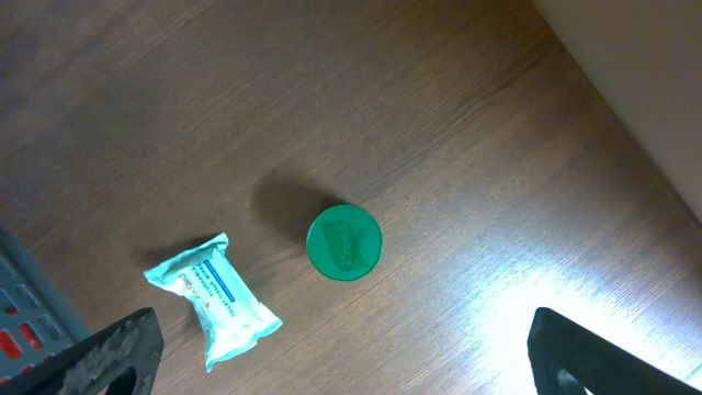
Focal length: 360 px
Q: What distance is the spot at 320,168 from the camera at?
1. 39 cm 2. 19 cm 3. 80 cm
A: 1
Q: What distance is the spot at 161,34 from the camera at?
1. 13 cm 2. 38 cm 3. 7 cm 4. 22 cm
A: 2
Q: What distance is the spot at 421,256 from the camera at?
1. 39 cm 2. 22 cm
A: 1
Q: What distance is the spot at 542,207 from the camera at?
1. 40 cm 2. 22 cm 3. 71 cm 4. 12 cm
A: 1
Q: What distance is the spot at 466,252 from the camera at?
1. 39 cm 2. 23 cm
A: 1
